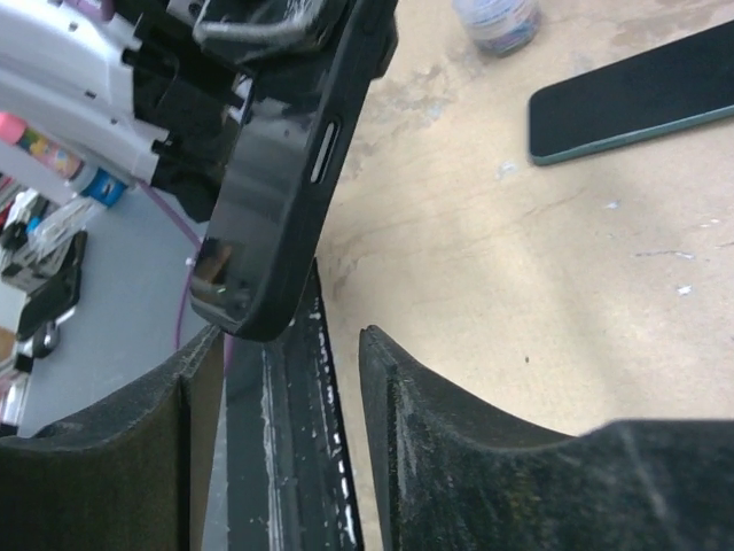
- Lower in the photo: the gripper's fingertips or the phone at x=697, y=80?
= the gripper's fingertips
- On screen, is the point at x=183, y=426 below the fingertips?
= yes
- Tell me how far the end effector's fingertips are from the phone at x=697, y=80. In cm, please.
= 33.2
